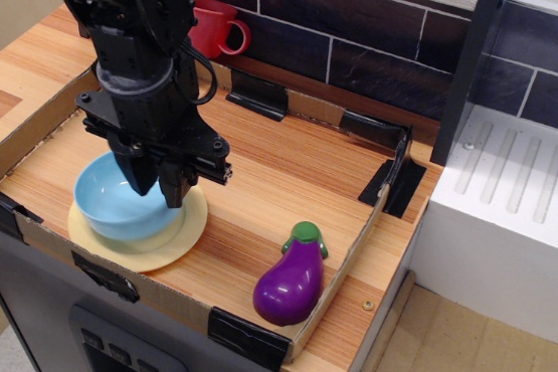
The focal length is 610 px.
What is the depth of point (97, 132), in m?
0.385
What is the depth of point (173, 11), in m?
0.294
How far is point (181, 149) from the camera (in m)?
0.344
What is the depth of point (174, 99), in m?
0.343
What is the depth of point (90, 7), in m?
0.301
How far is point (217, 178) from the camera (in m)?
0.359
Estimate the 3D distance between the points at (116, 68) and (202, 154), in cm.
6.8
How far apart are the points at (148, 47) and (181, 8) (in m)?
0.026
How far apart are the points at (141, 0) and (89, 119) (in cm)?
13.5
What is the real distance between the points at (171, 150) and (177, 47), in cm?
7.6
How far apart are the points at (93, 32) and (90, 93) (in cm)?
8.5
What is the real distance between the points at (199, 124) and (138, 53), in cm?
7.2
